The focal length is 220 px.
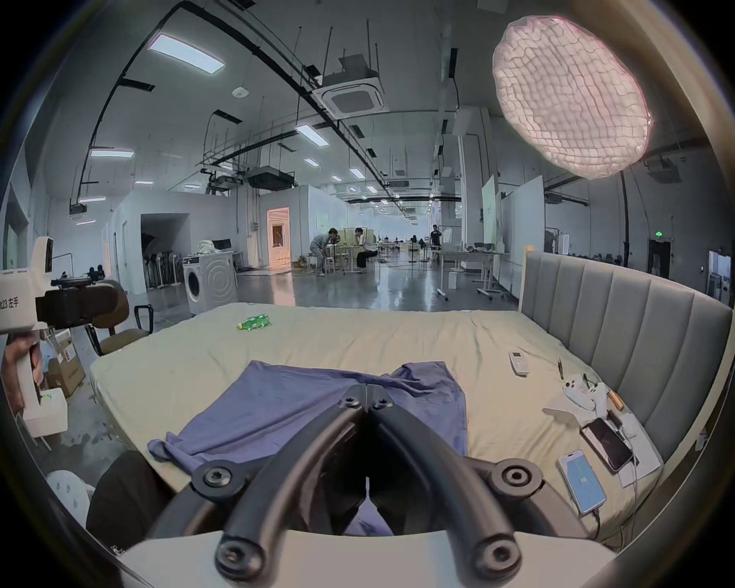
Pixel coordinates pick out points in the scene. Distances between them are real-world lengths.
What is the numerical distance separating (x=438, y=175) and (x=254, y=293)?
7113 millimetres

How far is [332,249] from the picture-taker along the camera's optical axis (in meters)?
5.877

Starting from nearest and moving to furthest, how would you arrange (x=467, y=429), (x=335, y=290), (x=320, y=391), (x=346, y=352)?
(x=467, y=429), (x=320, y=391), (x=346, y=352), (x=335, y=290)

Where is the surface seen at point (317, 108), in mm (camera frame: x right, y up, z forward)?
(-978, 3597, 3114)

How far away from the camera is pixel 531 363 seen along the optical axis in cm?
57.5

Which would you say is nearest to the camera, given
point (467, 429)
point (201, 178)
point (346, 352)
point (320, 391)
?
point (467, 429)

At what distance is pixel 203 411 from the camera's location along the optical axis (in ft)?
1.310

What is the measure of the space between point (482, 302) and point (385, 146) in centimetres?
695.7

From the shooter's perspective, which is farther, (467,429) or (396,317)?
(396,317)

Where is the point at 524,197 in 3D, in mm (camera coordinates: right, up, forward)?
(2307, 1425, 2446)

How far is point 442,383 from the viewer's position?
0.542m

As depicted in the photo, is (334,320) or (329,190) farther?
(329,190)

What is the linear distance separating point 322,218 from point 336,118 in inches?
179.76

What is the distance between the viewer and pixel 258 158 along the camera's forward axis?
6279 millimetres

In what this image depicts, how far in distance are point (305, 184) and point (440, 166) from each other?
502.7 centimetres

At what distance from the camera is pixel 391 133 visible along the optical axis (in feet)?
20.965

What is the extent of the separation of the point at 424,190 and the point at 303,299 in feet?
20.652

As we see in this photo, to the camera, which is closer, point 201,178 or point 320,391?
point 320,391

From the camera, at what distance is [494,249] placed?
3.307 m

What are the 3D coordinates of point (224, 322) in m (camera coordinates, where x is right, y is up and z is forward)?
(-0.793, -0.159, 1.030)

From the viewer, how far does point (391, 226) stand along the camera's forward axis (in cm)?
752.2

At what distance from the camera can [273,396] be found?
49.9cm

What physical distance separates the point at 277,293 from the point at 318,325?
132.37 inches
